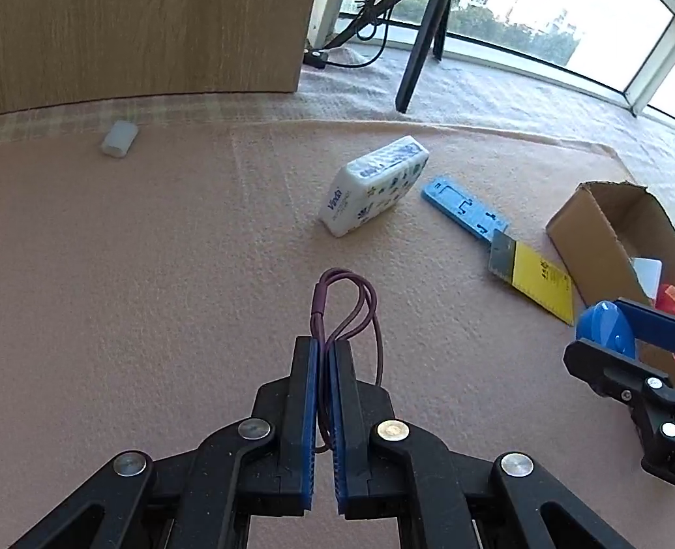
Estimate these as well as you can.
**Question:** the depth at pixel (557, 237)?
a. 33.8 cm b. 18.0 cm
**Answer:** a

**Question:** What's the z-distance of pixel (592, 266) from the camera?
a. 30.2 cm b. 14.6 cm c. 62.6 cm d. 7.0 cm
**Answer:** a

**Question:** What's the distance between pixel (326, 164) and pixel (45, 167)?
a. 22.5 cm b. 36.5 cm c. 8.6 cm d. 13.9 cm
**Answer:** a

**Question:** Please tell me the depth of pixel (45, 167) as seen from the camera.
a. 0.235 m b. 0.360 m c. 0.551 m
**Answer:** a

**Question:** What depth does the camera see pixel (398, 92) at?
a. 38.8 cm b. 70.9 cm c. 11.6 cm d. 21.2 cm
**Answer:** a

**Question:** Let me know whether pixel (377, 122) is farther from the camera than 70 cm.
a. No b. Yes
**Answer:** a

